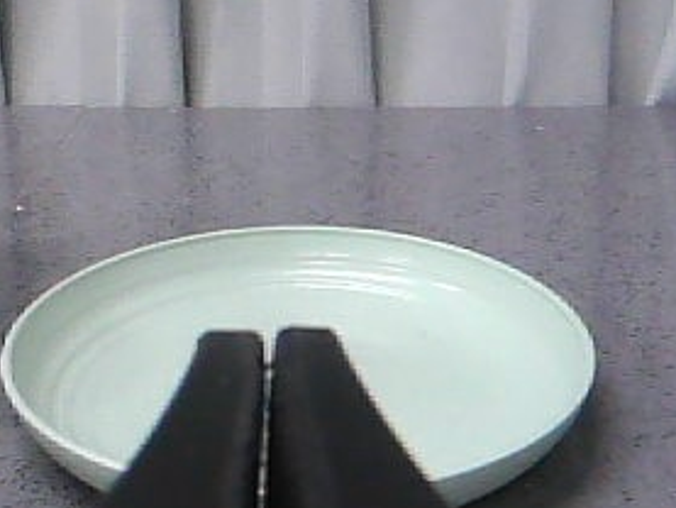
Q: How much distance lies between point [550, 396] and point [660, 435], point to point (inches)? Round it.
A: 2 in
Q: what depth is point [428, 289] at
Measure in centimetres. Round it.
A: 48 cm
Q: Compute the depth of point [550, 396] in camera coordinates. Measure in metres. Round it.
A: 0.39 m
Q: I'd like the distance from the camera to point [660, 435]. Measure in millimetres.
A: 415 mm
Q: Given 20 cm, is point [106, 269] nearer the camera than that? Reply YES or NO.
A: NO
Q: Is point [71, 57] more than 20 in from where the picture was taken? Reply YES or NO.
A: YES
